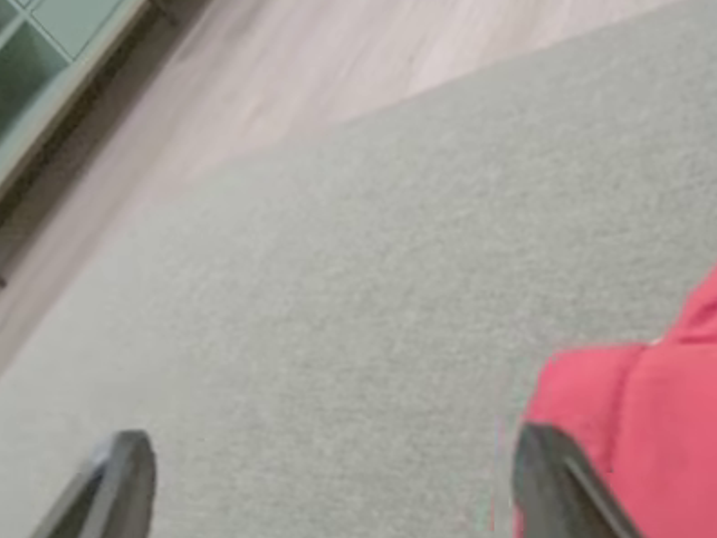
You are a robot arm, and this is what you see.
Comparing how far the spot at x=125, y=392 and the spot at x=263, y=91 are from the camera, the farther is the spot at x=263, y=91.
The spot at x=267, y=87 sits 173.7 cm from the camera.
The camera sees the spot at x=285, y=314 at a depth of 34.1 cm.
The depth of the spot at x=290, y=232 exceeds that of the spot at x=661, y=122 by 11.1 cm.
